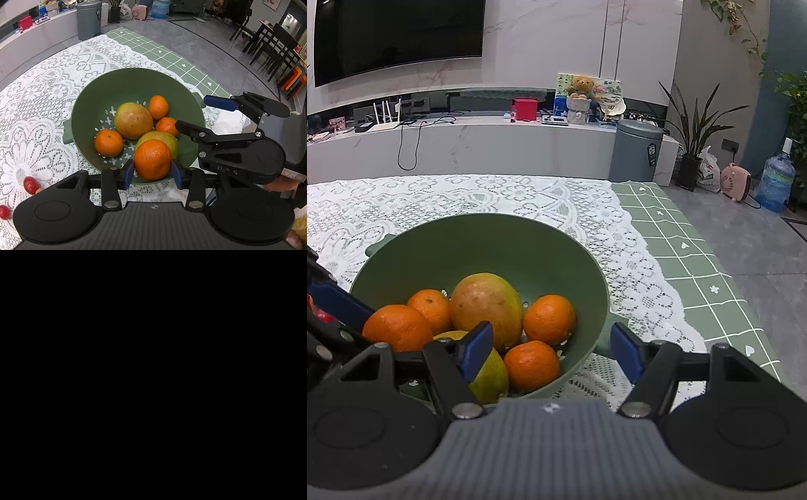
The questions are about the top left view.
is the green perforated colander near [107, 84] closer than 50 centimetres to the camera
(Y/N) Y
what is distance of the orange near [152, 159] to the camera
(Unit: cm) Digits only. 13.8
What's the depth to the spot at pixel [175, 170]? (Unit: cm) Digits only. 12.1
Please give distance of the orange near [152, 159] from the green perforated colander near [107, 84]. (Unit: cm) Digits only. 16.1
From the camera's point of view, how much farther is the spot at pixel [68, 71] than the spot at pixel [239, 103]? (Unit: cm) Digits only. 14.2
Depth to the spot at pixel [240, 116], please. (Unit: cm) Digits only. 35.9
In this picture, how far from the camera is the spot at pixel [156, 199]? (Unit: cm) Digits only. 21.4
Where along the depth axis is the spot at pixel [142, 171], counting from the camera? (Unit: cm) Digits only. 14.0
